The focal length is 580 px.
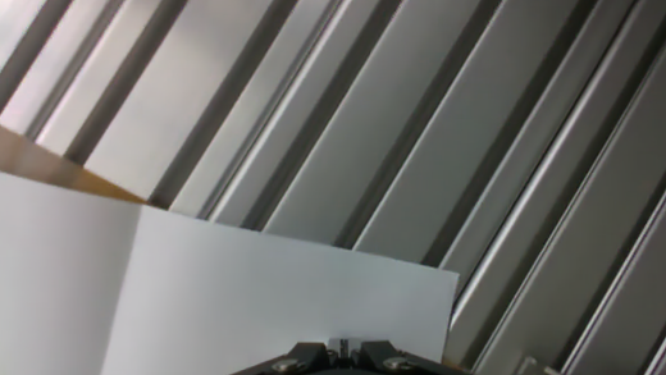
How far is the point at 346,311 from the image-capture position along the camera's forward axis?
26.3 centimetres

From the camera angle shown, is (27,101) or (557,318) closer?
(27,101)

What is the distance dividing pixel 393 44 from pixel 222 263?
0.126 m

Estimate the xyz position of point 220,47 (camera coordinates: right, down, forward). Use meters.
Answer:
(-0.050, -0.062, 0.260)

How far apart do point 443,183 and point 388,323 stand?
7.0 centimetres

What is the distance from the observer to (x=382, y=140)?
0.266 metres

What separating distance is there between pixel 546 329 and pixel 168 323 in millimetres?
174

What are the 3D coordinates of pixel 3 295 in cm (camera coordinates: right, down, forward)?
(-13.9, 4.5, 25.0)

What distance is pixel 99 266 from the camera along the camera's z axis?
0.253 metres

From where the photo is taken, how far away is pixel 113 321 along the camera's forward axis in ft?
0.834

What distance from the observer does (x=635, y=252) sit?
0.276m

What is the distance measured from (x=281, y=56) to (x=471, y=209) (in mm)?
113

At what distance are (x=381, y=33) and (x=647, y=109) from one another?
0.441 feet

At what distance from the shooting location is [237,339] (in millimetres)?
258

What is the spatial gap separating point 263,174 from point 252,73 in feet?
0.149

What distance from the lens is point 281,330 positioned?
10.25 inches

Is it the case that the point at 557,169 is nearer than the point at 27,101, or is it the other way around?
the point at 27,101

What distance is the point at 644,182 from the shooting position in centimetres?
27.6

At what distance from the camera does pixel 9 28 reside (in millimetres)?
252

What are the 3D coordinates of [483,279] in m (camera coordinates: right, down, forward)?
(0.071, 0.043, 0.270)
